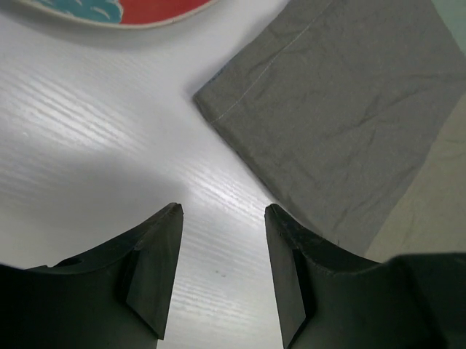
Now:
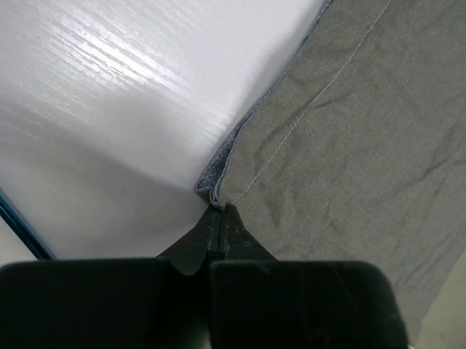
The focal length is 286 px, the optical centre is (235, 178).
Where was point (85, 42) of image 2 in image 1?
out of view
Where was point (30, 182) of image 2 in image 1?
out of view
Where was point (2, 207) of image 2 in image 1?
out of view
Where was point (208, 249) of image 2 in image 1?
on the gripper
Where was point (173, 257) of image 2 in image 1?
on the gripper
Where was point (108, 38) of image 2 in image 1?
out of view
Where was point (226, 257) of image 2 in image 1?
on the gripper
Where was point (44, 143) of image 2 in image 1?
out of view
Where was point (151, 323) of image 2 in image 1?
on the gripper
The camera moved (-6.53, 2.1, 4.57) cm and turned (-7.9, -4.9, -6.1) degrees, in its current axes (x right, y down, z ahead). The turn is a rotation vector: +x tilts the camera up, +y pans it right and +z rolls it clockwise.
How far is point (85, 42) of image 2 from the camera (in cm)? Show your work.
In image 1: out of view, so can't triangulate
Depth by eye ≈ 11.1 cm
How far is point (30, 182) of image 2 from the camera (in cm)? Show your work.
In image 1: out of view, so can't triangulate
Depth by eye ≈ 11.5 cm
